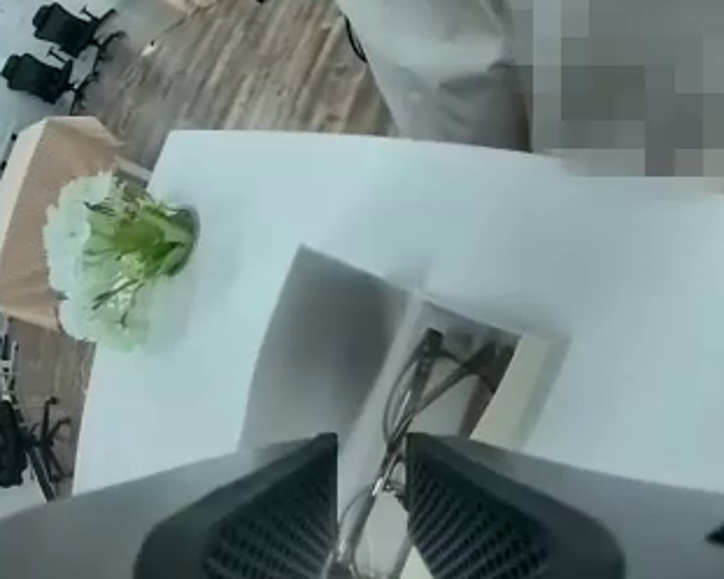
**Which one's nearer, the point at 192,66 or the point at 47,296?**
The point at 47,296.

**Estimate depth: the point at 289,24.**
Approximately 1.59m.

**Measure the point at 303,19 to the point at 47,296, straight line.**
Approximately 1.87m.

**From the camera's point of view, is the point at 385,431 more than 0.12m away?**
Yes.

